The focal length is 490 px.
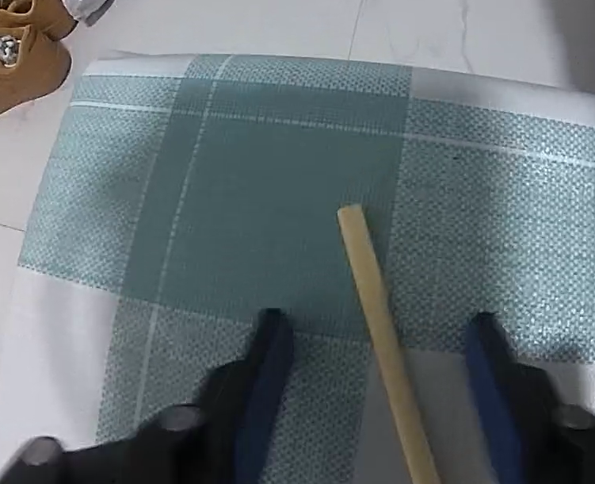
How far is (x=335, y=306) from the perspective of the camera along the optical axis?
0.418ft

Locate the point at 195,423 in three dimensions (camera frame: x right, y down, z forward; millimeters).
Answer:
(-19, 32, 82)

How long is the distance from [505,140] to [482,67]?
537 millimetres

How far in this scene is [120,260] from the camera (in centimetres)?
14.0

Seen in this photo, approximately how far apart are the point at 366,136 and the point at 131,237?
76 mm

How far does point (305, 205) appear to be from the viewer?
135mm

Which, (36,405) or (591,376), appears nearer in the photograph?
(591,376)

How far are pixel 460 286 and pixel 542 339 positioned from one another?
0.03 meters

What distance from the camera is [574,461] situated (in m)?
0.07

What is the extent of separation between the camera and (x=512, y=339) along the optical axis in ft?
0.39

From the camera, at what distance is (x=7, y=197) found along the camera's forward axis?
667 millimetres

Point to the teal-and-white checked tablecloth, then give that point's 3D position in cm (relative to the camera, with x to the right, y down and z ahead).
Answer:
(235, 207), at (-1.8, -1.0, 13.8)

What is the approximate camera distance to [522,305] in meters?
0.12

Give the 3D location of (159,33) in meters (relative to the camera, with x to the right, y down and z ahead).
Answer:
(-0.225, -0.316, 0.694)

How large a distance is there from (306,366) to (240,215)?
1.79 inches

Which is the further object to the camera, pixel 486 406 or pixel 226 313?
pixel 226 313

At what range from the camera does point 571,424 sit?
71 mm

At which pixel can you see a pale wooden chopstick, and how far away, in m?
(378, 294), 0.124 m
